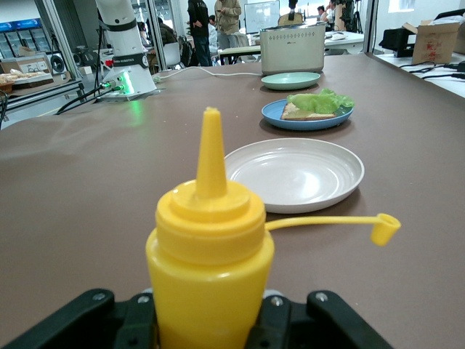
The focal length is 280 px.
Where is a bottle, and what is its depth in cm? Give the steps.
Position in the image: (211, 246)
Edge pixels: (155, 228), (264, 228)
Size in pixels = 264 - 155 = 109 px
Physical size ≈ 3.5 cm
Distance from the camera = focal length · physical size / size in pixels = 280 · 3.5 / 109 = 9.0 cm
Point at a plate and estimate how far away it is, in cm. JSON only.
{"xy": [298, 174], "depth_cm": 40.5}
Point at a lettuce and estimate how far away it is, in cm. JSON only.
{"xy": [327, 102], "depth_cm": 59.3}
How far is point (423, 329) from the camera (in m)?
0.199
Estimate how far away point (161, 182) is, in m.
0.438
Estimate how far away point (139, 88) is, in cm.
107.0
